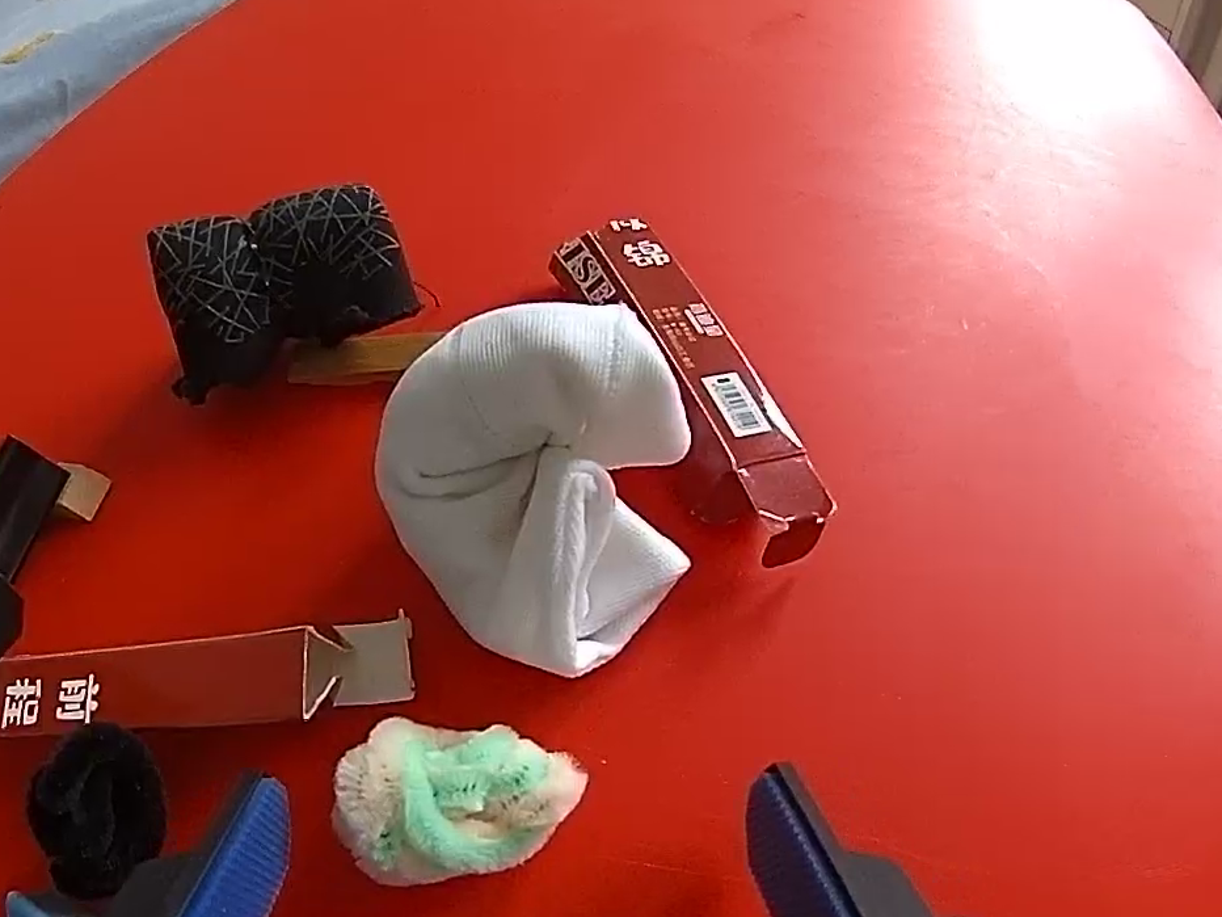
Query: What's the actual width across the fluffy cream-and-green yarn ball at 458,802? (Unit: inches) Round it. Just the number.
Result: 1
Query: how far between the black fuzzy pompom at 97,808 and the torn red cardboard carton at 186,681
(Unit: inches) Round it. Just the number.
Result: 1
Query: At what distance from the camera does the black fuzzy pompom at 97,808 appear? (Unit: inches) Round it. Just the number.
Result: 5
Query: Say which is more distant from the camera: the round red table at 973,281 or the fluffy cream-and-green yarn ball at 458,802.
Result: round red table
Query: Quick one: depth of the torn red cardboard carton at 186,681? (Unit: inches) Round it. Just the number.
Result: 5
